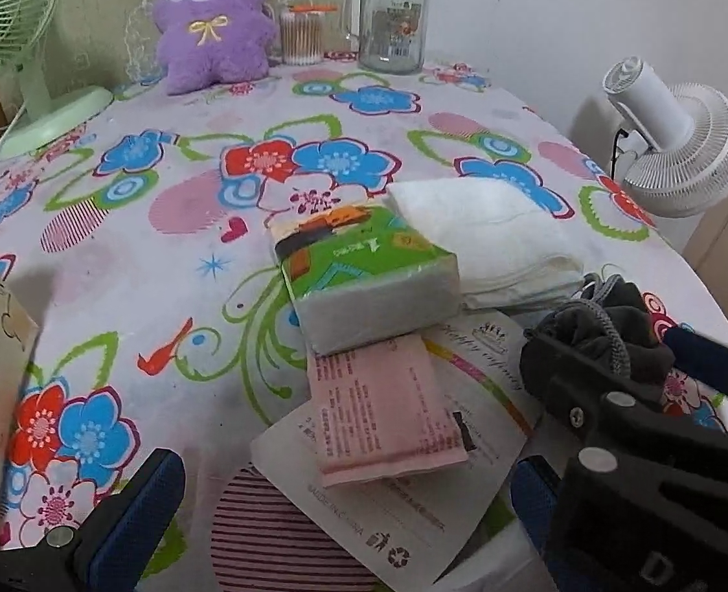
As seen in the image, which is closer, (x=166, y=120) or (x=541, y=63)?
(x=166, y=120)

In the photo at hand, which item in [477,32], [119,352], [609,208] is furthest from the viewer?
[477,32]

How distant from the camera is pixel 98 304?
0.530 feet

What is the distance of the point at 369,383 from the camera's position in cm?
11.7

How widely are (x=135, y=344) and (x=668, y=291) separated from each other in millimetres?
287

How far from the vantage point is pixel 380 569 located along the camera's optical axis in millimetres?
88

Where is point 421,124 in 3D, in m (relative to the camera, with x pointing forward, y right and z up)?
(0.305, 0.048, 0.142)

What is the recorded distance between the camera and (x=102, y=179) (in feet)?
0.803

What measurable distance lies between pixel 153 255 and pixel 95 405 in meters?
0.087

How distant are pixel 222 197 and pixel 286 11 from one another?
0.346 meters

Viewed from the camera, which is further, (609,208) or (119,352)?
(609,208)

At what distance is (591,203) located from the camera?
0.247 m

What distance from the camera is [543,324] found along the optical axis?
130 mm

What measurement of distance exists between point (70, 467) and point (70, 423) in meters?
0.019

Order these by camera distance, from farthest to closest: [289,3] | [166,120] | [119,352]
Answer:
[289,3], [166,120], [119,352]

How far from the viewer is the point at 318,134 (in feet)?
0.927

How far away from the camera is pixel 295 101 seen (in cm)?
33.6

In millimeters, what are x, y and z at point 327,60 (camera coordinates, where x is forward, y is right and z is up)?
(456, -43, 311)

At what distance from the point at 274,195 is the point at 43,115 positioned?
39.5cm

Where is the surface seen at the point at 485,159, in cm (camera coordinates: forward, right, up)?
(27.2, 8.9, 10.2)

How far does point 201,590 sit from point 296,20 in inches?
20.64

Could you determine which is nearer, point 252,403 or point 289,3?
point 252,403

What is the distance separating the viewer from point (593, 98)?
61.5cm
